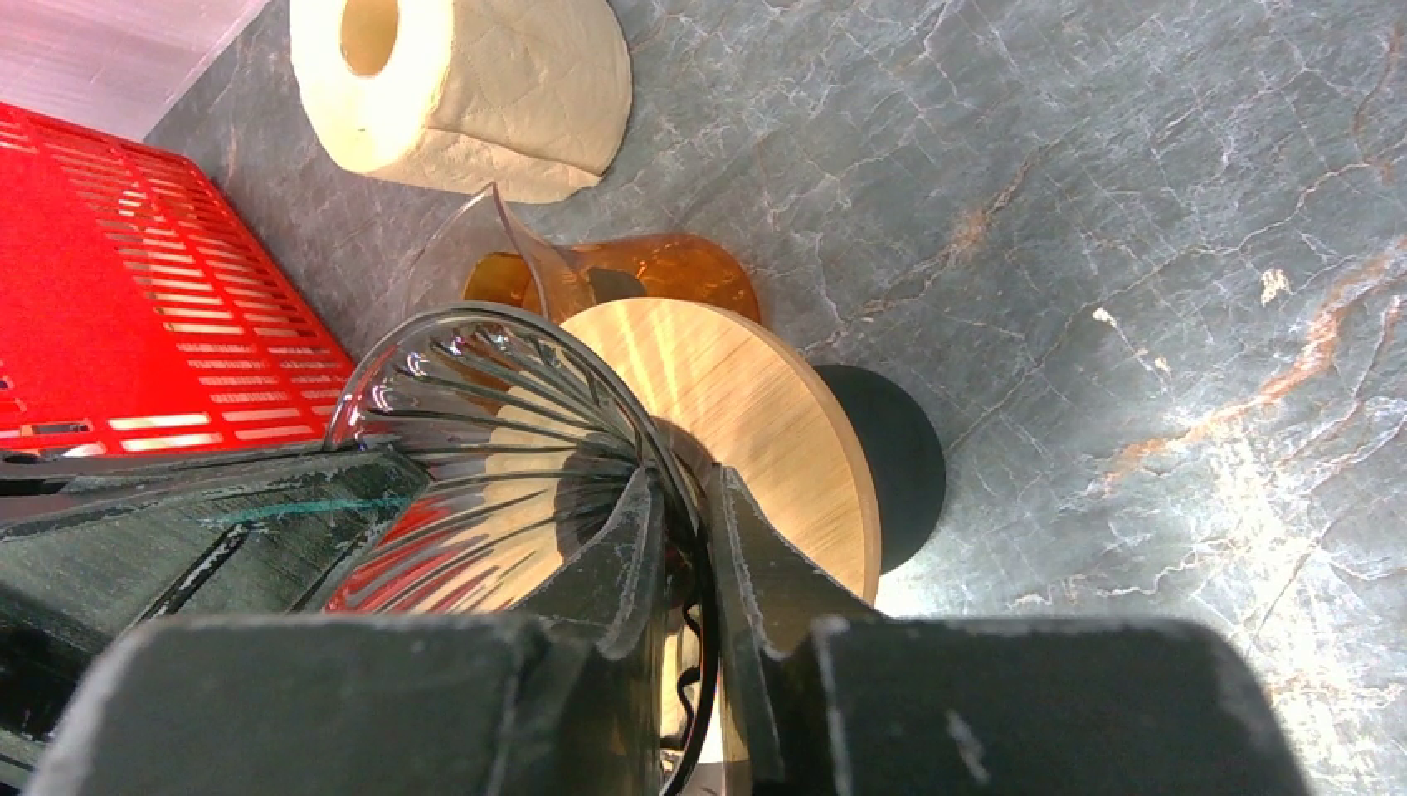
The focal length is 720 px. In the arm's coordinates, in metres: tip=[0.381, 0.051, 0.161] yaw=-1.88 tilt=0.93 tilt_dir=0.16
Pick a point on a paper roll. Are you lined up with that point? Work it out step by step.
Paper roll: pixel (467, 92)
Going straight down, the gripper lands at: (897, 413)
Offset right in the image ≈ -0.144 m
Offset up in the image ≈ 0.125 m
Image right, in the arm's axes = (cos(yaw), sin(yaw)) = (cos(-1.88), sin(-1.88)) = (-0.304, -0.953)
Image up, in the arm's axes = (-sin(yaw), cos(yaw)) = (0.953, -0.304)
Move = offset right × image right + offset up × image up = -0.144 × (-0.304, -0.953) + 0.125 × (0.953, -0.304) = (0.163, 0.099) m
Target = tip + move = (0.381, 0.051) + (0.163, 0.099) = (0.544, 0.150) m
Length of the move = √(0.163² + 0.099²) = 0.191 m
Lined up (within 0.02 m)? 0.191 ≥ 0.02, so no
